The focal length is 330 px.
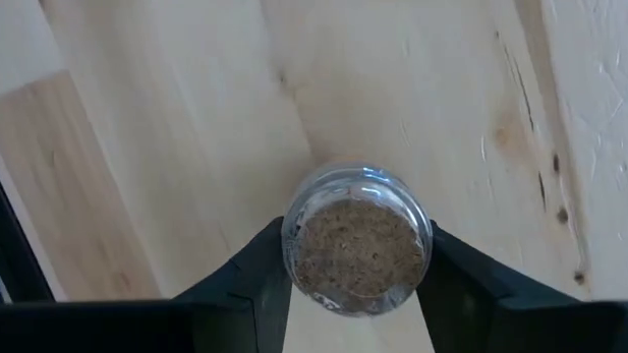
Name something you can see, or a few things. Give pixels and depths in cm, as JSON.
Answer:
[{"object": "counter", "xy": [173, 114], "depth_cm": 13.7}]

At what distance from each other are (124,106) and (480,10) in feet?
0.478

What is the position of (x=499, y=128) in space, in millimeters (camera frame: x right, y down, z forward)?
(71, -18, 124)

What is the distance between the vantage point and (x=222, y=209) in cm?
14.1

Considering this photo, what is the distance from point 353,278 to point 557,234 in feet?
0.326

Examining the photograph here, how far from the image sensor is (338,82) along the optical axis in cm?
12.8

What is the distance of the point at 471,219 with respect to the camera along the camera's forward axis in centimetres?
13.0

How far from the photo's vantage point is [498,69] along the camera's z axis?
12.1cm

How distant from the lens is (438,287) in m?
0.080

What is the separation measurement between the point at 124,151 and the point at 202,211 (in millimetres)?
42

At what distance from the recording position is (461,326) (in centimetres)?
7.0

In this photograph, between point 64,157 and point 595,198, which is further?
point 64,157

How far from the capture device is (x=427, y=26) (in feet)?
0.399

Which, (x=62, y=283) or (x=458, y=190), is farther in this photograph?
(x=62, y=283)

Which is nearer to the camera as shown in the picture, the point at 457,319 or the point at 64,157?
the point at 457,319

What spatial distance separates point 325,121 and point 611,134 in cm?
10.8

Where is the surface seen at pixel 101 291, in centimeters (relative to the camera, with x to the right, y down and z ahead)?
(-9.9, 5.3, 15.3)

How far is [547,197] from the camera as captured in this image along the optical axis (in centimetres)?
12.6
